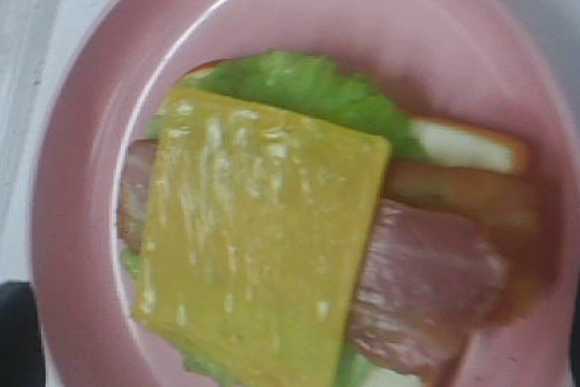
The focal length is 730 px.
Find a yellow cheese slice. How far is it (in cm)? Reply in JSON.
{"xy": [265, 190], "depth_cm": 23.6}
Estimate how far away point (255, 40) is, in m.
0.273
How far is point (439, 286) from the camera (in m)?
0.211
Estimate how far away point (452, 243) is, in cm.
21.0
